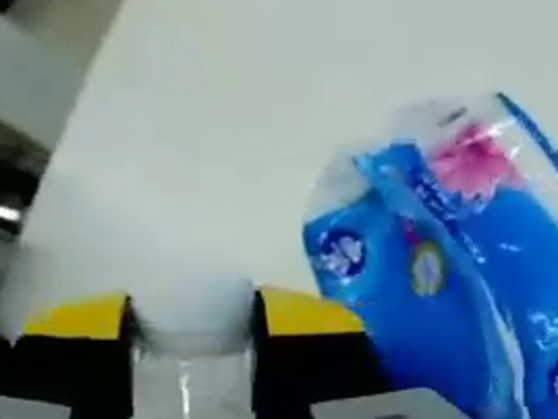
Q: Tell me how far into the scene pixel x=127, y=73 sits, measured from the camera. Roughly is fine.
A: 15 inches
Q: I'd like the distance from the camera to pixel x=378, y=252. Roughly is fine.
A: 7 inches
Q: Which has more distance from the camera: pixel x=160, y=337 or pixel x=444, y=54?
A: pixel x=444, y=54
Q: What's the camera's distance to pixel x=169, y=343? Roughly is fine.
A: 4 inches
